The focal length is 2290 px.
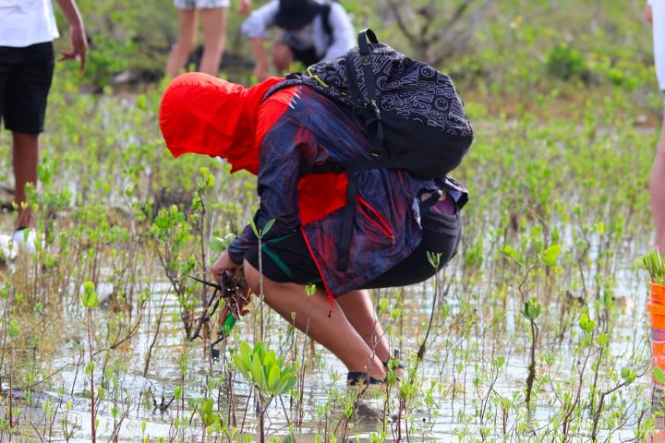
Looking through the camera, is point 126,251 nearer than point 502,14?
Yes

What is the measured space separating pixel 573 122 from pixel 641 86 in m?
3.41

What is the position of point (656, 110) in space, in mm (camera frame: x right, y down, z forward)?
(3167, -1089, 22391)

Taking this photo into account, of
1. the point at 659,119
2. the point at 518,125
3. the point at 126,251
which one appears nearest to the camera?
the point at 126,251

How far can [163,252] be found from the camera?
35.3 feet

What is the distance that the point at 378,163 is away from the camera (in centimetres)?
724

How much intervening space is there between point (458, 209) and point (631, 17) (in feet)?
79.5

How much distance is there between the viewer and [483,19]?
31.3 meters

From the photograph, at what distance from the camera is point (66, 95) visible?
19969 mm

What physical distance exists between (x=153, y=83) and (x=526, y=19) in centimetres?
858

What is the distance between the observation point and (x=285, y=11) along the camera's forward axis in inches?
688

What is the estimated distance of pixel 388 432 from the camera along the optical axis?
7.08 metres

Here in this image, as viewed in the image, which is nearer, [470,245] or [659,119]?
[470,245]

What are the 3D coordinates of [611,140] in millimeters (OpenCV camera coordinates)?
(2180, -631, 17859)

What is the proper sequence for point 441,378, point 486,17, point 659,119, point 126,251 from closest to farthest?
point 441,378 → point 126,251 → point 659,119 → point 486,17

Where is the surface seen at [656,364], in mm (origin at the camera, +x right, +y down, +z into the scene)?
(924, 407, 6531)

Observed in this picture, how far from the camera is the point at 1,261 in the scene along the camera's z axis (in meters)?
10.2

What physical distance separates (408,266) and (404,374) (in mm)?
657

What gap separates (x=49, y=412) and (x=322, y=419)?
1087 millimetres

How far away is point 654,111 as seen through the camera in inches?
887

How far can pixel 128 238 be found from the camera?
31.6ft

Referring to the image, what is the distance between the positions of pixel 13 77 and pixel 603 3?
77.3 feet

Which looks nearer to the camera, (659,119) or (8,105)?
(8,105)
